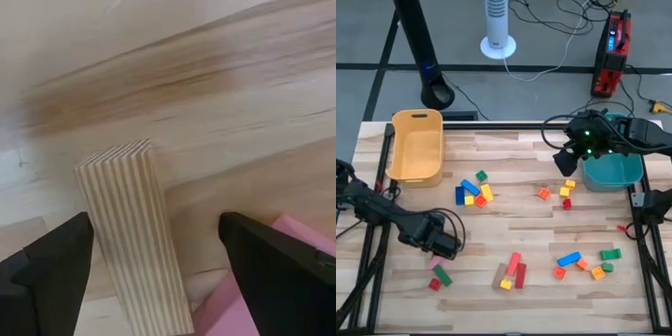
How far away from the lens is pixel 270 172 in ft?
0.32

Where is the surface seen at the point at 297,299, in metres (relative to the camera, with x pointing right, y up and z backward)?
(0.028, -0.029, -0.070)

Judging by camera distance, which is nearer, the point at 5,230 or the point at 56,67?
the point at 56,67

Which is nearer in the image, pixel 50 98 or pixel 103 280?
pixel 50 98

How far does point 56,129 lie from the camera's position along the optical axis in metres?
0.09

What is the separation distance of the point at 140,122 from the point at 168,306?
6.6 cm

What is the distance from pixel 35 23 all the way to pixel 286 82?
71 mm

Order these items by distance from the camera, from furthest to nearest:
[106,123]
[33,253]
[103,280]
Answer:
1. [103,280]
2. [106,123]
3. [33,253]

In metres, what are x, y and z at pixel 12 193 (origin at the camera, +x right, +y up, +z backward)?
(-0.054, -0.009, -0.099)

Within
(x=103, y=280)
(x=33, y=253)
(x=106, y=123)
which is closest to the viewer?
(x=33, y=253)

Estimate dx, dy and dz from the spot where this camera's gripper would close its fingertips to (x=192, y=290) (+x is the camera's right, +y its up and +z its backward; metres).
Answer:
(0.012, -0.026, -0.004)

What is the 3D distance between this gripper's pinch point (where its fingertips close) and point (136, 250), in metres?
0.01

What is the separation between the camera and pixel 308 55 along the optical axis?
8.4 cm

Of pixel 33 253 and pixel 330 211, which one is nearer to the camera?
pixel 33 253

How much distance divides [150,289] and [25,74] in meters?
0.08

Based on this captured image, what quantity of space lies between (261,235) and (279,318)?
21 millimetres

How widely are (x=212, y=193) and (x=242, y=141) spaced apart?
0.062 ft

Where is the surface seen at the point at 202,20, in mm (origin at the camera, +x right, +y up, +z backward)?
(9, 39, -81)

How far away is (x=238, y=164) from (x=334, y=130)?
0.03 m

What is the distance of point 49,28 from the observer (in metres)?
0.08

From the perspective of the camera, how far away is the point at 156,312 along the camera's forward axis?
10.8 cm

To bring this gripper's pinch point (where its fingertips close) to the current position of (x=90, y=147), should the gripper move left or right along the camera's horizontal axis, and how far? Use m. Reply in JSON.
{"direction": "left", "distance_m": 0.022}

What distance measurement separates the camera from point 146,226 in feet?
0.31

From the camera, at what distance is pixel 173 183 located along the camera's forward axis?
9.8 centimetres

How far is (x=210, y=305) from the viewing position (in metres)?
0.11

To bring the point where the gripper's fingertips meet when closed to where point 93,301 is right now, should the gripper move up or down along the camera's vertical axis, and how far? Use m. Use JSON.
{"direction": "down", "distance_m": 0.033}

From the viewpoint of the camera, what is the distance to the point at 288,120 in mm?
90
